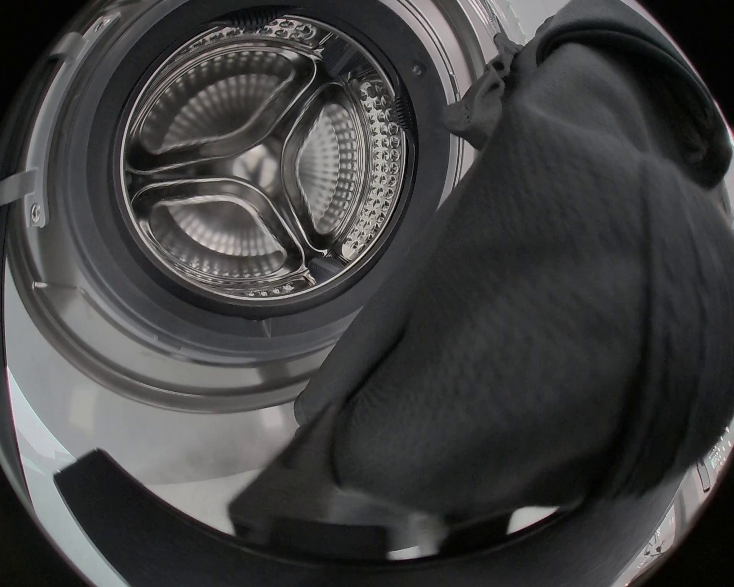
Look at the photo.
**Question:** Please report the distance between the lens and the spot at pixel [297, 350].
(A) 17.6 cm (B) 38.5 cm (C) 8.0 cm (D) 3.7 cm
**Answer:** A

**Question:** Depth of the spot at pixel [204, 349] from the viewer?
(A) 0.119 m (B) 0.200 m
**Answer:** A

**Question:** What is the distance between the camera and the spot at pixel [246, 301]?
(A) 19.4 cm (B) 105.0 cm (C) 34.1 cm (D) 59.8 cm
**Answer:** A

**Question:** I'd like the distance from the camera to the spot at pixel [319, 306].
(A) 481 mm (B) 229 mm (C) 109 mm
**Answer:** B

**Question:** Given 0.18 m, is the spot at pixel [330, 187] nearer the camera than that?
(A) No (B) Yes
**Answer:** A

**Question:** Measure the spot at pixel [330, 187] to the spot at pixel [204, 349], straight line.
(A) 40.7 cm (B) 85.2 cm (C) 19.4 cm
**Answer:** A

